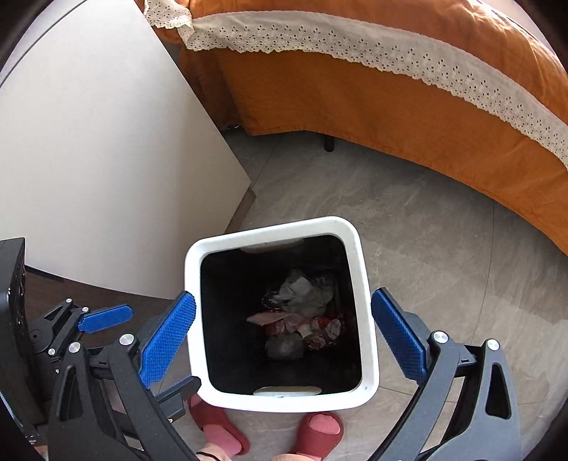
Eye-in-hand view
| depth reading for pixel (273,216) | 58.0 cm |
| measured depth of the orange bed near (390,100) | 29.4 cm |
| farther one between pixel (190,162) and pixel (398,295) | pixel (398,295) |
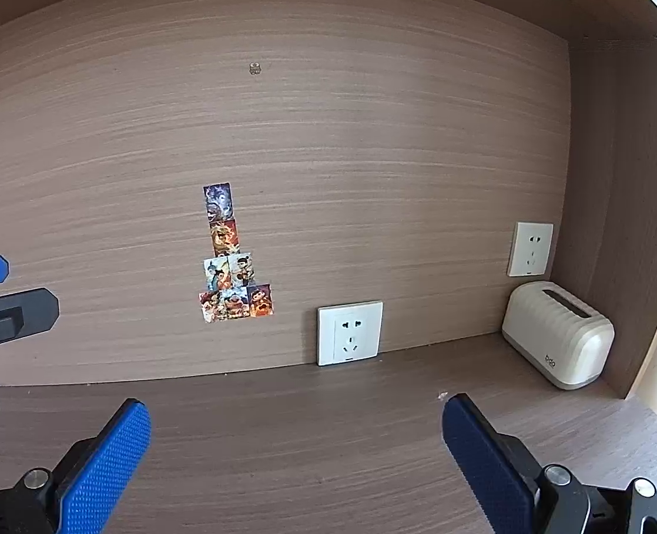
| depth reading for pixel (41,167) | 29.5 cm |
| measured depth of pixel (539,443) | 32.2 cm |
